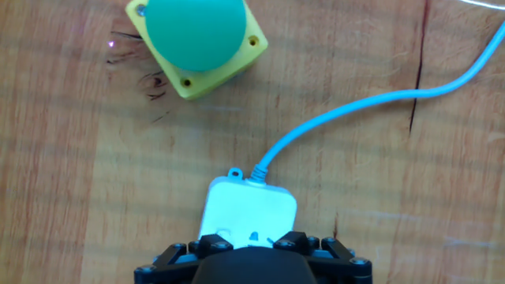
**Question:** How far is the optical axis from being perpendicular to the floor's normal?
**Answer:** 82°

